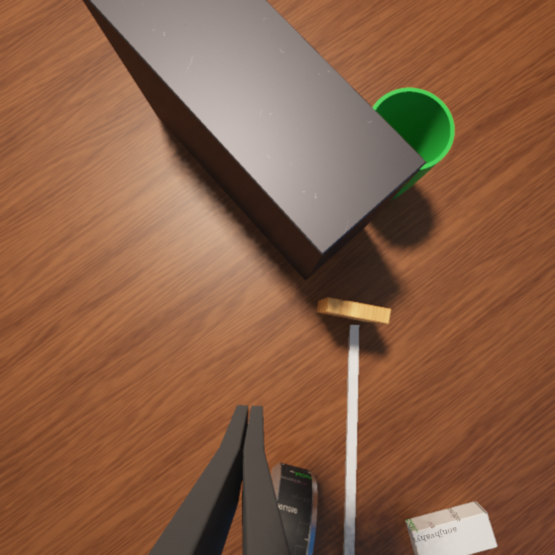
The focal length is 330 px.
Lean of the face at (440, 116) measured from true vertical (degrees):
1
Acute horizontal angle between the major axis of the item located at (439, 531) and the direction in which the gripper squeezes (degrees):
17
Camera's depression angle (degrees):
84
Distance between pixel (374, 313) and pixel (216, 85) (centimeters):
18.5
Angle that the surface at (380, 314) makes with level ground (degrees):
0
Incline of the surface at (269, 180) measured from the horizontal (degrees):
0
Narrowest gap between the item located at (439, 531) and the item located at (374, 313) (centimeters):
18.0
